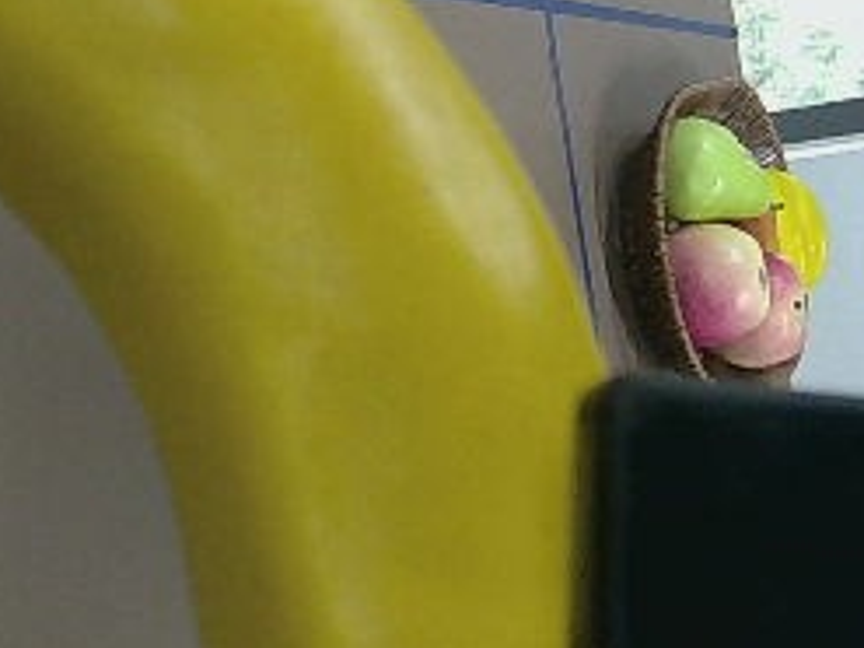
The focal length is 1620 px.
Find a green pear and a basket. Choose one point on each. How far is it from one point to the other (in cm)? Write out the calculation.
Green pear: at (711, 176), depth ≈ 107.5 cm
Basket: at (641, 190), depth ≈ 108.9 cm
Difference across the image ≈ 4.5 cm
Depth difference = 108.9 - 107.5 = 1.4 cm
Straight-line distance = sqrt(difference across the image^2 + depth difference^2) = sqrt(4.5^2 + 1.4^2) = 4.7 cm
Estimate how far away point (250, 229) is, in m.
0.139
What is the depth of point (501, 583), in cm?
13.5
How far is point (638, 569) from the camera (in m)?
0.098
